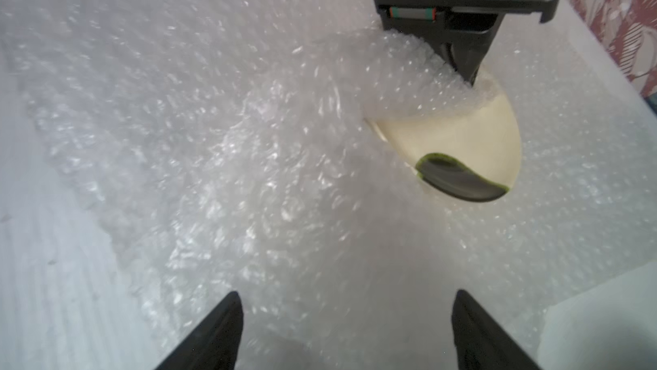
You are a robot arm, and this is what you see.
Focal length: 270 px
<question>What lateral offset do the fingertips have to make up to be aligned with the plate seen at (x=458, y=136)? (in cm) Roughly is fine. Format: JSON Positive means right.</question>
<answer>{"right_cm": 9}</answer>
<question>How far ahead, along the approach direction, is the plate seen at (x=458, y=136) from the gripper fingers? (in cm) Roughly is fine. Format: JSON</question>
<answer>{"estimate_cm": 13}</answer>
